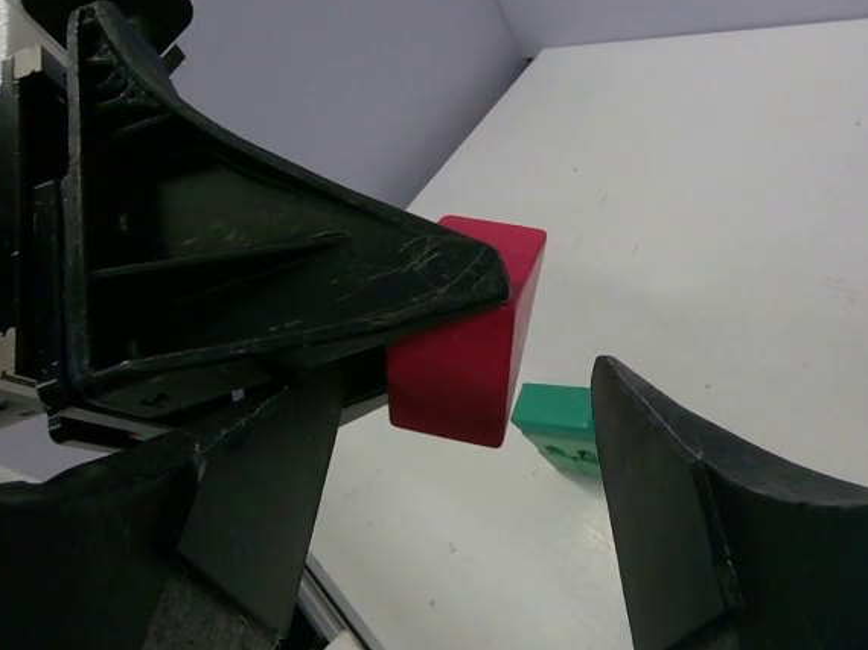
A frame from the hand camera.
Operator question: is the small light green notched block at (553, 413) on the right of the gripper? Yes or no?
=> yes
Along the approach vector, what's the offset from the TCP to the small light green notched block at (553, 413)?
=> 10.9cm
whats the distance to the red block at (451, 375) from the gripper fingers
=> 1.3cm
